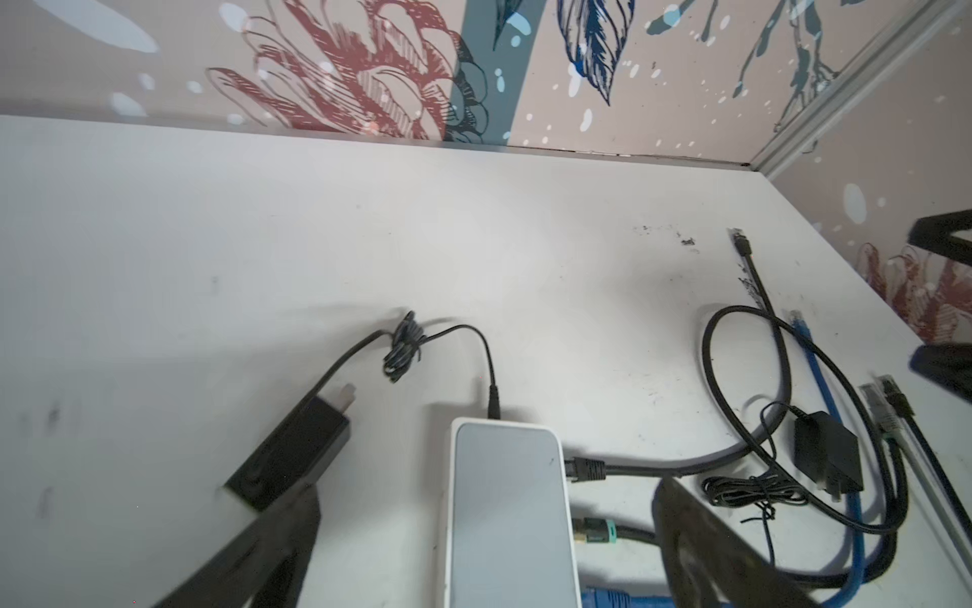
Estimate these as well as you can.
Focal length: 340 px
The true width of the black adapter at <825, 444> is 5.1 centimetres.
